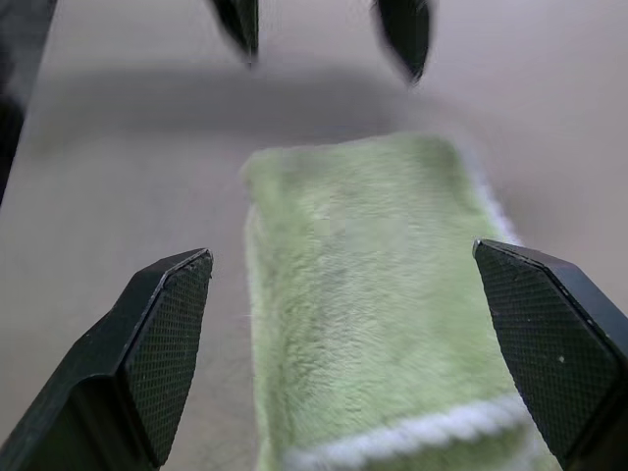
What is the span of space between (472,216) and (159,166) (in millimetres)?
183

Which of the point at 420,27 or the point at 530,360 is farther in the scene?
the point at 420,27

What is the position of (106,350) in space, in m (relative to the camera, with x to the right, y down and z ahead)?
(-0.031, 0.018, 0.059)

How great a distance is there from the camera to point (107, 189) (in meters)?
0.22

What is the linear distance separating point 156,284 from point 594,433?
0.08m

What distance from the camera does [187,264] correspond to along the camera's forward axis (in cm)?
8.6

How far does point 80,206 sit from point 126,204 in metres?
0.02

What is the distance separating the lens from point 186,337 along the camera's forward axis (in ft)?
0.27

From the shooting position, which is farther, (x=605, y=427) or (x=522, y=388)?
(x=522, y=388)

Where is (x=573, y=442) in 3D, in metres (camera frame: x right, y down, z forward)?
(0.045, 0.035, 0.065)

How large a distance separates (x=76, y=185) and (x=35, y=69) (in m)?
0.12

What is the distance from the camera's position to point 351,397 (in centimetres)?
15.5

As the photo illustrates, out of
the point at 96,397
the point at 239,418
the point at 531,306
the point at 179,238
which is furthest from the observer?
the point at 179,238

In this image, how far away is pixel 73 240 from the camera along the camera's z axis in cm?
19.7

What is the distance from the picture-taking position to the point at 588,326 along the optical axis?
62 millimetres

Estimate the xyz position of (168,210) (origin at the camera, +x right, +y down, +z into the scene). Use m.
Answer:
(-0.077, -0.014, 0.210)

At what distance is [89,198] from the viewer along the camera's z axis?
21.2 centimetres

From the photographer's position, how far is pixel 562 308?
6.7 cm

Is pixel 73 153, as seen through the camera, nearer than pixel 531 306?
No

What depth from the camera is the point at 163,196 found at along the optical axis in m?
0.21

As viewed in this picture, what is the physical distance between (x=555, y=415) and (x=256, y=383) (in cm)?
11.5

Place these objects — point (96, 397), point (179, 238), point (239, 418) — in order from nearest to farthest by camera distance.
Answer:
point (96, 397) < point (239, 418) < point (179, 238)

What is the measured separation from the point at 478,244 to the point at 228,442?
0.12m
